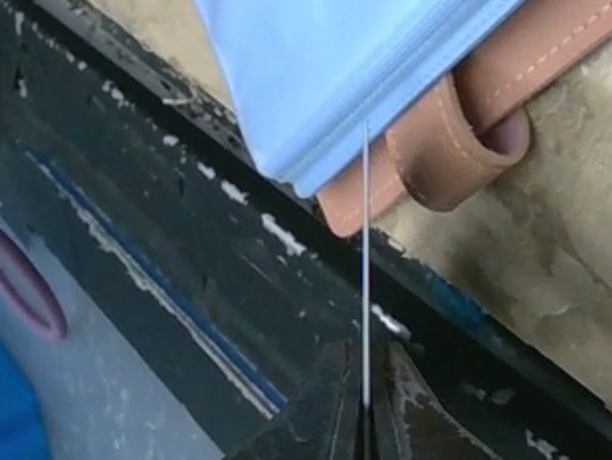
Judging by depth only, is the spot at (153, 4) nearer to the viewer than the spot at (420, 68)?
No
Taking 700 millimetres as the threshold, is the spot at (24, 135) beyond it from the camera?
No
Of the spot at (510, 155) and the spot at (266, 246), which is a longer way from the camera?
The spot at (266, 246)
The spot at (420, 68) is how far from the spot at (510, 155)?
21 millimetres
